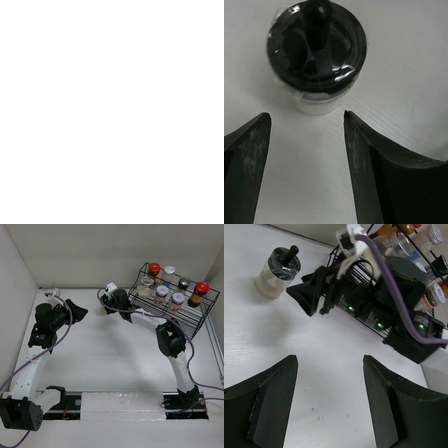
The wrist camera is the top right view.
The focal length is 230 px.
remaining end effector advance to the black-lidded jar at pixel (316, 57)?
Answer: Something like 1.6 centimeters.
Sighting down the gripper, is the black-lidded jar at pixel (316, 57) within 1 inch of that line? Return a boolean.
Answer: False
